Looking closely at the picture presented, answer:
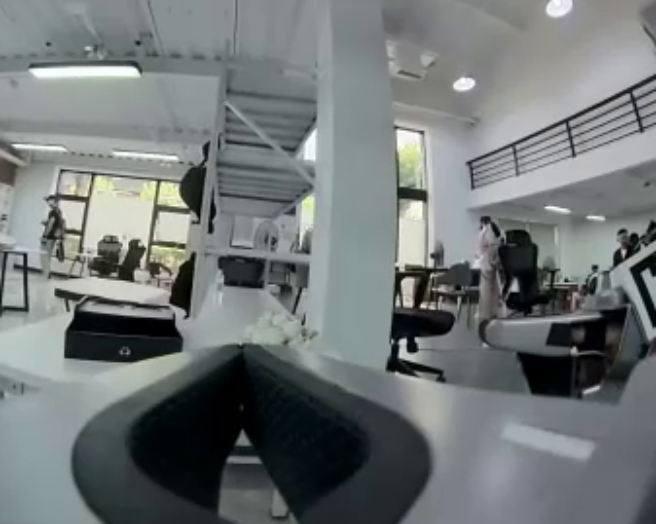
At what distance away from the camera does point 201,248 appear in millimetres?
1081

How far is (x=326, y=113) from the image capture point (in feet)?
3.61

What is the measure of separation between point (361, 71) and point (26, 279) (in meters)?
3.93

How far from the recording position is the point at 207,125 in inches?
150.58

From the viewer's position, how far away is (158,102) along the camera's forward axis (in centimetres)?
304.2

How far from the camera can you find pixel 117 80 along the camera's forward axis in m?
2.43

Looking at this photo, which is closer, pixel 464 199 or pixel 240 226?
pixel 240 226

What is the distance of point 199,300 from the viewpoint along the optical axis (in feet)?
3.61

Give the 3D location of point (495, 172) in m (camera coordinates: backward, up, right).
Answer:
(-7.401, 2.138, 4.472)

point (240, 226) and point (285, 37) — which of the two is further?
point (240, 226)

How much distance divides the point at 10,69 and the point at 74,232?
3192 mm

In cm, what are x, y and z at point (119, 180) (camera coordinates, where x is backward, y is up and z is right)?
(-422.3, 138.9, -369.2)

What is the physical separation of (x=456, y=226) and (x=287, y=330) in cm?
792.4

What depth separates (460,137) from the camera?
7927 mm

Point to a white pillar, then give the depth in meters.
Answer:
[355,199], 1.036 meters

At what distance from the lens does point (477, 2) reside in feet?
11.96

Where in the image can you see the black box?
(125, 330)

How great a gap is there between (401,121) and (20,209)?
8953 millimetres

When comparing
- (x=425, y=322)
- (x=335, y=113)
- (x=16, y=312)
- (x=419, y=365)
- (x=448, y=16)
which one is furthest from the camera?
(x=448, y=16)
